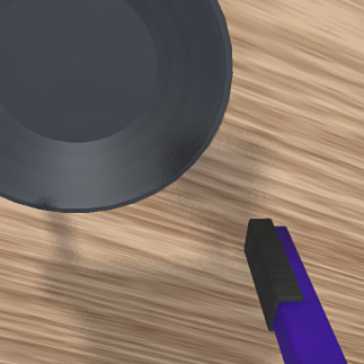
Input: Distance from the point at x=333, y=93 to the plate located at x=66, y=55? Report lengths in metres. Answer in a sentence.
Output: The distance separating the plate located at x=66, y=55 and the point at x=333, y=93 is roughly 0.141 metres.
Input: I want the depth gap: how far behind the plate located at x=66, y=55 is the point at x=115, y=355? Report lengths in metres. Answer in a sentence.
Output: Relative to the camera, the point at x=115, y=355 is deeper than the plate located at x=66, y=55 by 0.145 metres.
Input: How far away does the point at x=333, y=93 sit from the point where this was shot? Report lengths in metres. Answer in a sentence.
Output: From where the picture was taken, the point at x=333, y=93 is about 0.240 metres away.
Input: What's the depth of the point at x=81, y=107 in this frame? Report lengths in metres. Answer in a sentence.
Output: In camera coordinates, the point at x=81, y=107 has a depth of 0.221 metres.
